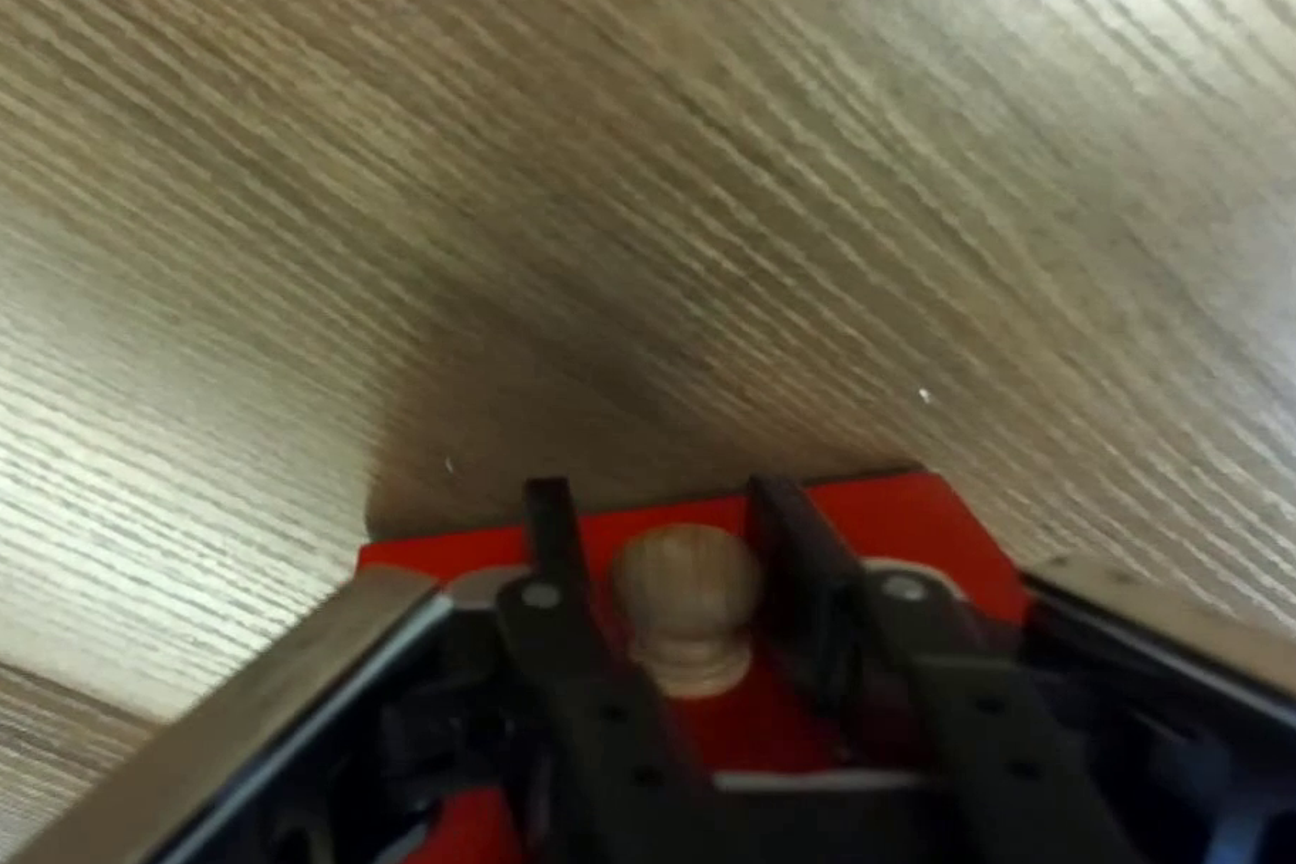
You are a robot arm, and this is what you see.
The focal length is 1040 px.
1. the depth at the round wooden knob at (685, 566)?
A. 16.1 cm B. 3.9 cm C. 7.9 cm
A
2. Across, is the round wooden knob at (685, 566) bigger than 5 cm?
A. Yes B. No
B
